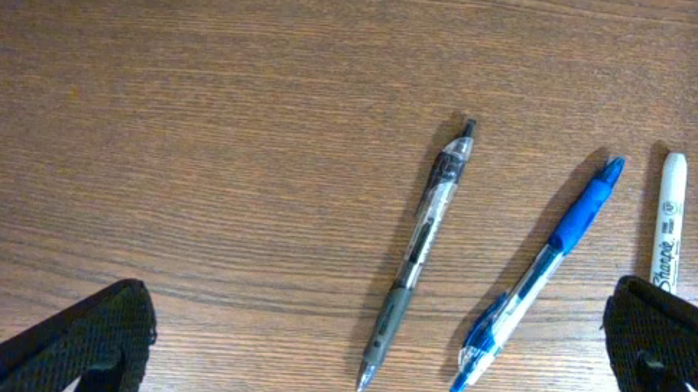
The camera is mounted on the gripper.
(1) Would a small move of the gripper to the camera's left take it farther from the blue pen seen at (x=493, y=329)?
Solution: Yes.
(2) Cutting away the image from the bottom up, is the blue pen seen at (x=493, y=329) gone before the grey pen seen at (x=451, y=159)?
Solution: Yes.
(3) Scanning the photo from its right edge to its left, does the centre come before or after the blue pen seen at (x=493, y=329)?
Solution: After.
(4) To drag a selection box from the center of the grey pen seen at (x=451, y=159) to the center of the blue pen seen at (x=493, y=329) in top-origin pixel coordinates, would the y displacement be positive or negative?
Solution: Positive.
